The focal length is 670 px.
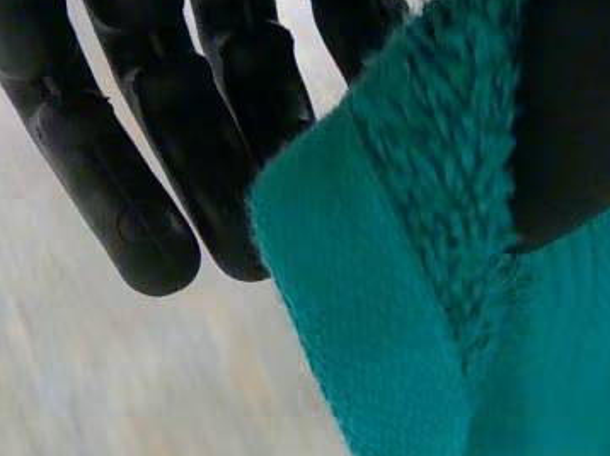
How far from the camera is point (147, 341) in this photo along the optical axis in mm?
538

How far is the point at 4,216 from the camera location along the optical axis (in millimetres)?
593

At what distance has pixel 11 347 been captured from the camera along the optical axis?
1.811 ft

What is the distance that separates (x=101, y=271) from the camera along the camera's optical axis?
56.3 cm

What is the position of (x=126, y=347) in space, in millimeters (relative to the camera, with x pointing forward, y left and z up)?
(540, 144, -98)

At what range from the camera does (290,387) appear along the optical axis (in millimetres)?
521

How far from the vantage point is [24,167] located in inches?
23.84

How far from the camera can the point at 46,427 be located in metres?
0.530

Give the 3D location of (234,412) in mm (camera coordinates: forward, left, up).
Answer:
(518, 56, -146)

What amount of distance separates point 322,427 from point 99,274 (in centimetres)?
22.5

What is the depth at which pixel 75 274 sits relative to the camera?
22.25 inches

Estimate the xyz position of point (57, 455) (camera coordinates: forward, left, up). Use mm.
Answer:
(522, 197, -181)

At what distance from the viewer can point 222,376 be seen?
52.6 centimetres
